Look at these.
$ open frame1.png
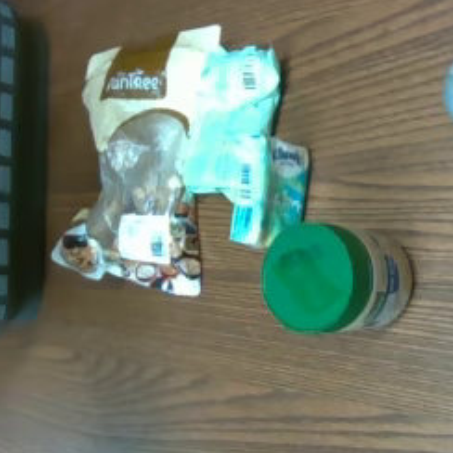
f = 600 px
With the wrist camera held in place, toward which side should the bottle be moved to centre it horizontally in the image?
Left
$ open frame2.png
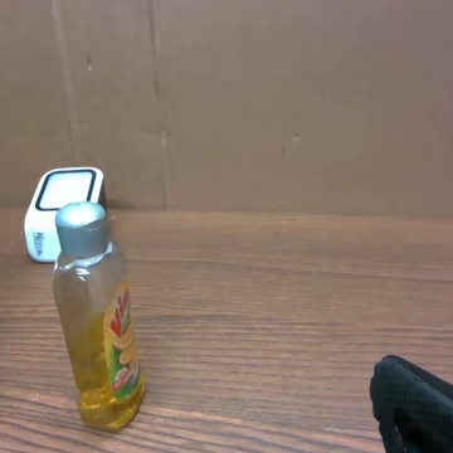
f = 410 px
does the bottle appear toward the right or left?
Left
